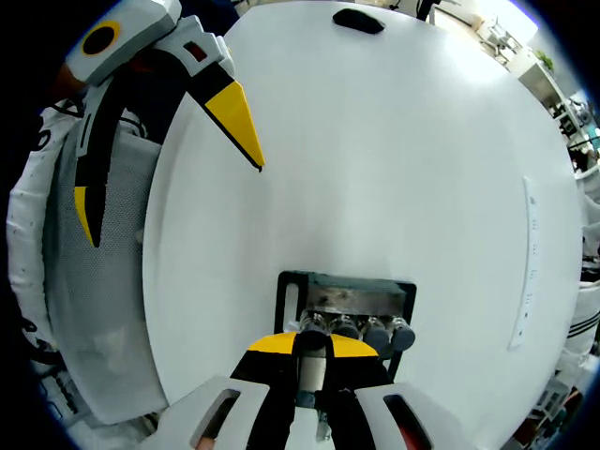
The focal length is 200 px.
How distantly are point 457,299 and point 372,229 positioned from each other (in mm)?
138

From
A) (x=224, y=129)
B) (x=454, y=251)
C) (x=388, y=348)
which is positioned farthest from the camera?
(x=454, y=251)

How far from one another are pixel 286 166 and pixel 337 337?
0.534ft

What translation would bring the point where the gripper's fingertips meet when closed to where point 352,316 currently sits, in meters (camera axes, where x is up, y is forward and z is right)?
(0.004, 0.014, 0.029)

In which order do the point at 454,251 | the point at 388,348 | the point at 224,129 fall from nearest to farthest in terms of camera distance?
the point at 224,129, the point at 388,348, the point at 454,251

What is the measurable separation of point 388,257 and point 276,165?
146 millimetres

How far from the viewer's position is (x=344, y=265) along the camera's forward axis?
0.187 metres

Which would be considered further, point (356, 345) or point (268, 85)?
point (268, 85)

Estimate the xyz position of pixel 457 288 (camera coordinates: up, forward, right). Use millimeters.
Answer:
(-56, 180, 172)

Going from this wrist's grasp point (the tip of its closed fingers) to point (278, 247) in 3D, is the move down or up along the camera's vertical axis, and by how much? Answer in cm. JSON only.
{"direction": "up", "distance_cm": 5.5}

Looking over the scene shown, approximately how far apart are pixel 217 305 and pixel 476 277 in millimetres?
308

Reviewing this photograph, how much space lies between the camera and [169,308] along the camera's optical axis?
195 mm

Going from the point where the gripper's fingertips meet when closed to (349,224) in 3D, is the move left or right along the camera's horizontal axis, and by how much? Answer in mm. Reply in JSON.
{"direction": "right", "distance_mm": 35}

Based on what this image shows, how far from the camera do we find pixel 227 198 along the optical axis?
19.4 centimetres

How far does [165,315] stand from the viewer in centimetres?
19.5

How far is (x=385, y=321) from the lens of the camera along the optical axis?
0.138 metres

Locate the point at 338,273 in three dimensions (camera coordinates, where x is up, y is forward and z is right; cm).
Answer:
(-3.2, 18.7, 2.9)

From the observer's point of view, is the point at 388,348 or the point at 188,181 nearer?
the point at 388,348

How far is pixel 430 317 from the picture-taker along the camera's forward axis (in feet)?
0.592

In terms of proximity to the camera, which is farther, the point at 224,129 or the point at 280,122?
the point at 280,122

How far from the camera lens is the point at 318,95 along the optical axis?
193 millimetres

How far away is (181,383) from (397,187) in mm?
389

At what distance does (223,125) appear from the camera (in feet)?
0.264

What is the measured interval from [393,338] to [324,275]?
3.34 inches

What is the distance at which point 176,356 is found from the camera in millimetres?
193

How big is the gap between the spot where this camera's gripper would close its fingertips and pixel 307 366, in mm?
63

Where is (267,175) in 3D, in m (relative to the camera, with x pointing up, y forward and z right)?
(0.065, 0.192, -0.042)
